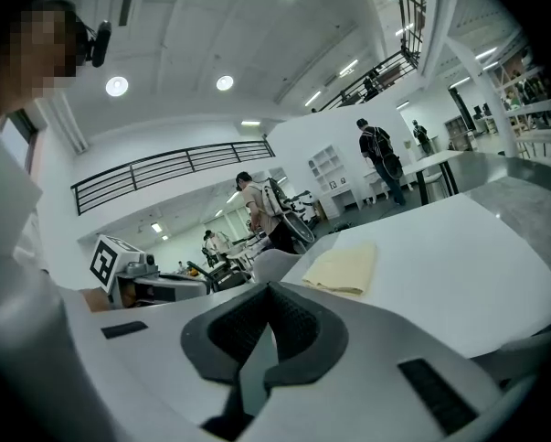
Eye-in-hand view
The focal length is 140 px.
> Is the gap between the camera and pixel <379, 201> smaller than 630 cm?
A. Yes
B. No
A. Yes
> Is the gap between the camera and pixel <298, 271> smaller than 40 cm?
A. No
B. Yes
A. No
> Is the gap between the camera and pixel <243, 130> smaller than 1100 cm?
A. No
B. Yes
B. Yes
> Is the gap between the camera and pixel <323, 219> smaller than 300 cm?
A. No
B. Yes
A. No
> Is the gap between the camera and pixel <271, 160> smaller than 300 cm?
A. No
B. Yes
A. No
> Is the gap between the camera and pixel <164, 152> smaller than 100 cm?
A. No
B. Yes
A. No
